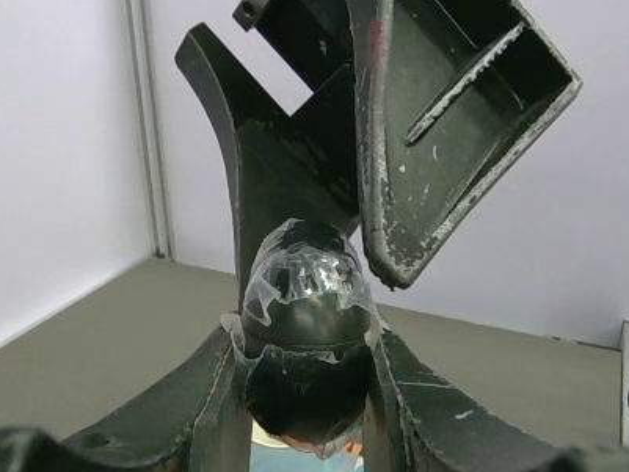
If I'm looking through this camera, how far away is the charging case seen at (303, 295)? 4.1 in.
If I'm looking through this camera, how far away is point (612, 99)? 28.1 in.
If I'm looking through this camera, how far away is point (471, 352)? 29.2 in.
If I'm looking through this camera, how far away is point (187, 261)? 42.3 in.
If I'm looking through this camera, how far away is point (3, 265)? 31.2 in.
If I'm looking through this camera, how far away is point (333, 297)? 4.1 in.
